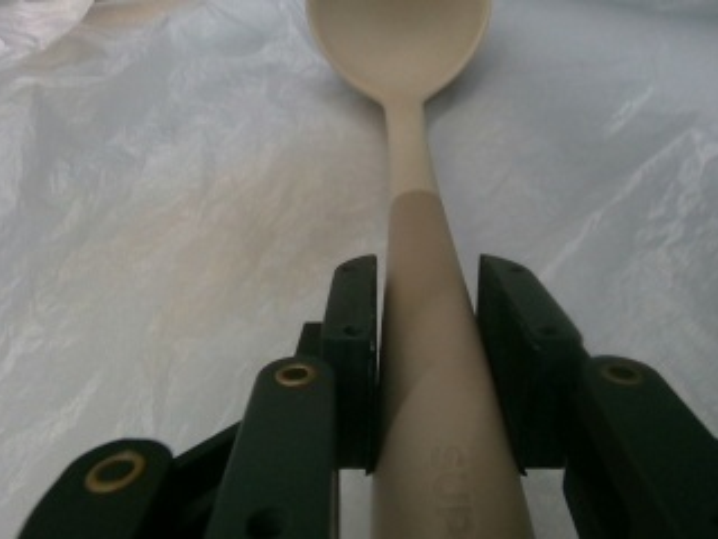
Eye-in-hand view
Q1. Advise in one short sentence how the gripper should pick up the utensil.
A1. Close the jaws evenly on both sides of the handle and lift it gently.

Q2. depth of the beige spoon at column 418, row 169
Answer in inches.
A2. approximately 7.1 inches

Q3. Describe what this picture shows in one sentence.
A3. A dark gripper's jaws are positioned on either side of the handle of a beige spoon lying on a wrinkled, translucent plastic sheet.

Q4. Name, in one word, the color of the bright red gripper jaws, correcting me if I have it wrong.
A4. Black

